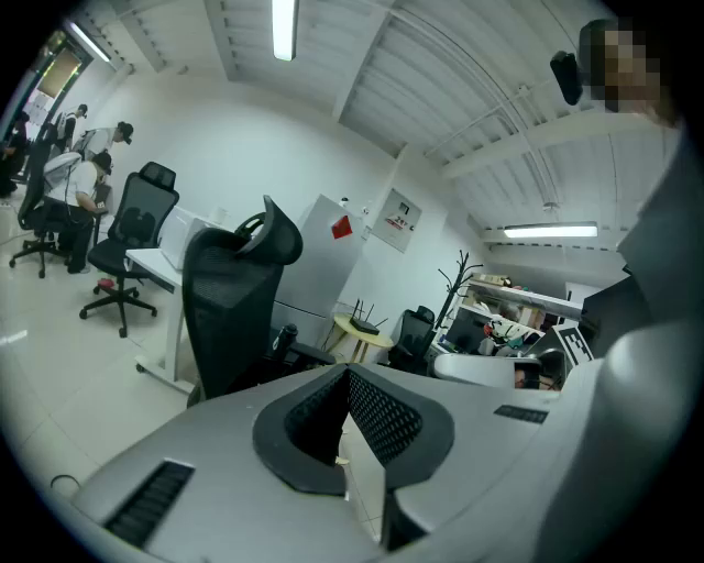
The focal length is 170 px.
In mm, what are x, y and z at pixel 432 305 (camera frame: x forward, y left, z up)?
(2358, -1292, -435)

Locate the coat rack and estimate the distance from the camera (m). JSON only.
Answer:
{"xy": [457, 287], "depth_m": 1.349}

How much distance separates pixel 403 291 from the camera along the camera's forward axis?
1.94 m

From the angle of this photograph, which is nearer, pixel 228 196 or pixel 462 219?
pixel 228 196

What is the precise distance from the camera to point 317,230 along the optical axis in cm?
116.5

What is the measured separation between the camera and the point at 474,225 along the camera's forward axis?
2.52 meters

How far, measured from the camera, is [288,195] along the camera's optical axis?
1.59 metres

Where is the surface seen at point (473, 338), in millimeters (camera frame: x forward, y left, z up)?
(1867, -1701, -836)

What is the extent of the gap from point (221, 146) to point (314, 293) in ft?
6.43

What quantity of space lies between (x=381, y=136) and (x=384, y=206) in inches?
43.43

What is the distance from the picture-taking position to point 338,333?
1.72m

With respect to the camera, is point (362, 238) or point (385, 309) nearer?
point (362, 238)

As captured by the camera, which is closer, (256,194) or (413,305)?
(256,194)

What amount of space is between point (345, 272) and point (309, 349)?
723 mm

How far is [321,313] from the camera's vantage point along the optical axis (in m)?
1.34

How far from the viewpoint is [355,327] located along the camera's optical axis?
4.471ft

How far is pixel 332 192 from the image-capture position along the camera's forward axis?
5.608ft

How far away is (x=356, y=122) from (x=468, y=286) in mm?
3006
